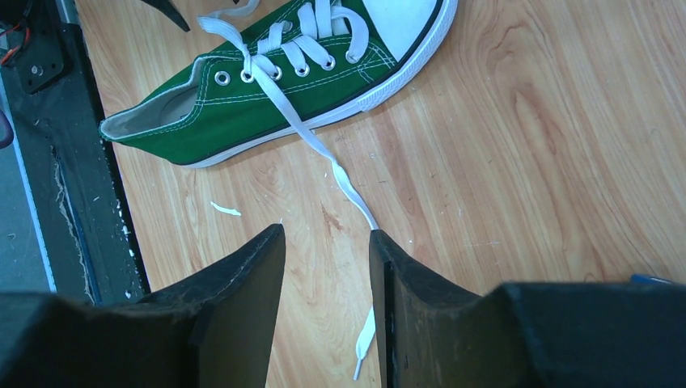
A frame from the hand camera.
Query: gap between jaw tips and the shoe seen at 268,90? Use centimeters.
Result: 11.9 centimetres
